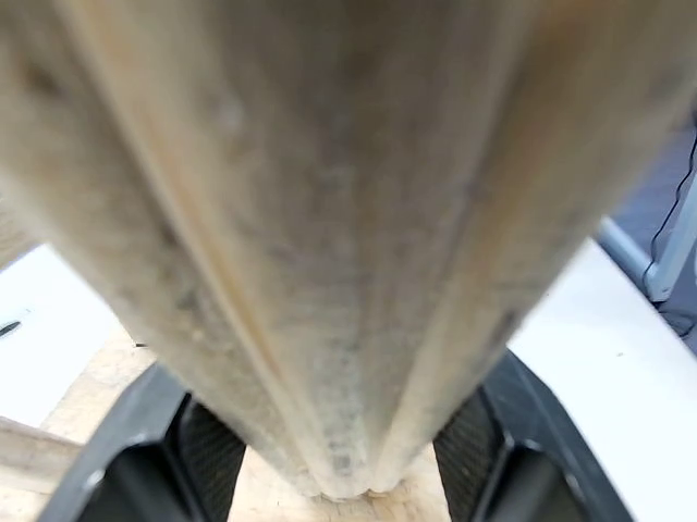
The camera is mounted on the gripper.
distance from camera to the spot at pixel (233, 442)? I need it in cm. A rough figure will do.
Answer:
~7 centimetres
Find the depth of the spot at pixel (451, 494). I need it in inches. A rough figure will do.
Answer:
~3 inches
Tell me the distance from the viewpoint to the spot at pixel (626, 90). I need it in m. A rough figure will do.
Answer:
~0.03 metres
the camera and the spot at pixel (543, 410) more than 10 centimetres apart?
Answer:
No
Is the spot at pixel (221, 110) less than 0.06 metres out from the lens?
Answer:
Yes
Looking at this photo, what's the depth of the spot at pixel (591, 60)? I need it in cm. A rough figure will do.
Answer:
~3 centimetres
